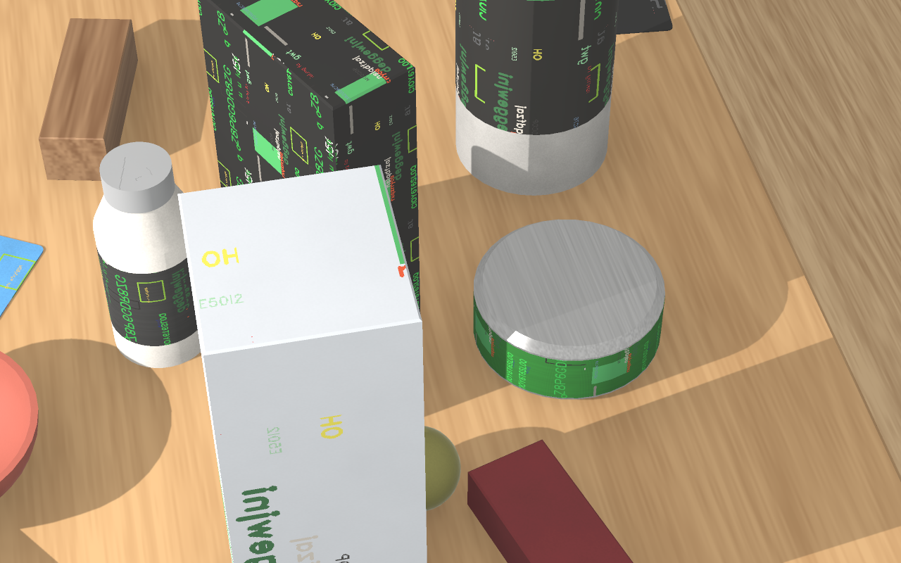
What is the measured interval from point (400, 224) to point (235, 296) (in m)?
0.160

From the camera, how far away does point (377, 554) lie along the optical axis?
2.275ft

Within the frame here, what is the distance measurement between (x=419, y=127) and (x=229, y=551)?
270 mm

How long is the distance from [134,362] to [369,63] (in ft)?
0.738

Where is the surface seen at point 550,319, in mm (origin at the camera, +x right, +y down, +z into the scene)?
(44, 16, 839)

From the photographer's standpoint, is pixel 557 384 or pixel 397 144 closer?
pixel 397 144

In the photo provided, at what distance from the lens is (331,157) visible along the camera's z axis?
28.16 inches

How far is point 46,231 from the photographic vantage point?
0.925m

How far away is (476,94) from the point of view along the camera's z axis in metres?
0.910

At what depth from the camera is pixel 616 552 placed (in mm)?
768

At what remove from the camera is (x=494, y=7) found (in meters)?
0.864

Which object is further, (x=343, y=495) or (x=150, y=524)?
(x=150, y=524)

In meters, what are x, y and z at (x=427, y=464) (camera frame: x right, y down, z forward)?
(-0.009, 0.075, 0.788)

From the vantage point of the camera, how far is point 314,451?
0.643m

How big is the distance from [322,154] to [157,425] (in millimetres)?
184

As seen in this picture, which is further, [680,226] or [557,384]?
[680,226]

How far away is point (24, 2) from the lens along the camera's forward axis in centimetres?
104.4
